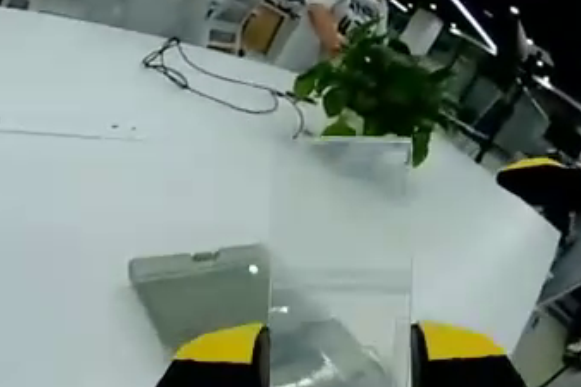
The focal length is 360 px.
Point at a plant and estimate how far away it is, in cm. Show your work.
Pixel: (375, 92)
Edge pixels: (324, 62), (431, 129)
Span in the image = √((431 - 324)² + (129 - 62)²) = 126 px
Real span ≈ 26.7 cm
Distance = focal length · real span / span in the image = 360 · 26.7 / 126 = 76.3 cm
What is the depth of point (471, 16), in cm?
501.2
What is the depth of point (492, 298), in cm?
62.3
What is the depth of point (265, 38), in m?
4.826
